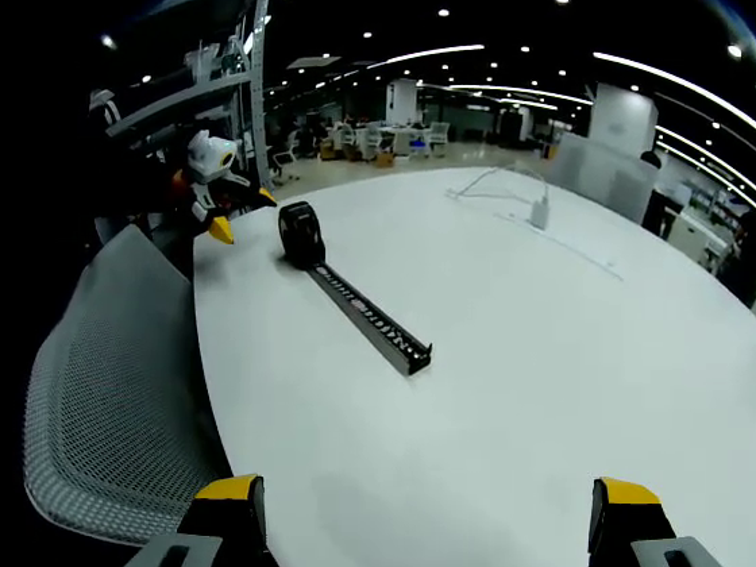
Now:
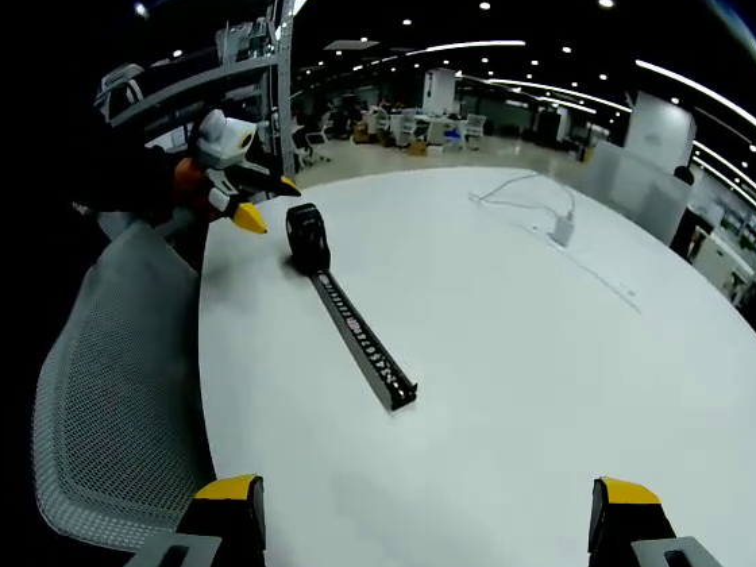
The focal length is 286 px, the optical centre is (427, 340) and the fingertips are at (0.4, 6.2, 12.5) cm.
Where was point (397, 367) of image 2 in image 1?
[409, 335]
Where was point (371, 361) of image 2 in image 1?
[382, 332]
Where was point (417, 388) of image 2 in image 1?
[431, 350]
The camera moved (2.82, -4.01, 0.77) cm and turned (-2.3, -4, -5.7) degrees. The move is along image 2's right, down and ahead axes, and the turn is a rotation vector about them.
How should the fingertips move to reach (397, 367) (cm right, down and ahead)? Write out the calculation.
Same point in image 1: (409, 335)
Lens distortion: small
With the camera's turn undone = (409, 335) rotated by (2.3, 4, 5.7) degrees = (430, 323)
Shift in y = 323 - 367 = -44 px
Pixels from centre = 323 - 340 = -17 px
Depth = (focal length × move down - pixels from centre × move ahead) / shift = (286 × (-4.01) - (-17) × 0.77) / (-44) = (-1146.86 - (-13.09)) / (-44) = -1133.77 / (-44) = 25.8 cm
Right of the camera = (x - centre x) × depth / focal length = (397 - 427) × 25.8 / 286 = -2.7 cm
Down from the camera = (y - centre y) × depth / focal length = (367 - 340) × 25.8 / 286 = 2.4 cm
Offset = (right, down, depth) - fingertips = (-2.7, 2.4, 25.8) - (0.4, 6.2, 12.5) = (-3.1, -3.8, 13.3) cm
Between the fingers? no
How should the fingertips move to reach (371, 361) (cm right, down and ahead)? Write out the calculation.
Same point in image 1: (382, 332)
Lens distortion: small
With the camera's turn undone = (382, 332) rotated by (2.3, 4, 5.7) degrees = (404, 317)
Shift in y = 317 - 361 = -44 px
Pixels from centre = 317 - 340 = -23 px
Depth = (focal length × move down - pixels from centre × move ahead) / shift = (286 × (-4.01) - (-23) × 0.77) / (-44) = (-1146.86 - (-17.71)) / (-44) = -1129.15 / (-44) = 25.7 cm
Right of the camera = (x - centre x) × depth / focal length = (371 - 427) × 25.7 / 286 = -5.0 cm
Down from the camera = (y - centre y) × depth / focal length = (361 - 340) × 25.7 / 286 = 1.9 cm
Offset = (right, down, depth) - fingertips = (-5.0, 1.9, 25.7) - (0.4, 6.2, 12.5) = (-5.4, -4.3, 13.2) cm
Between the fingers? no
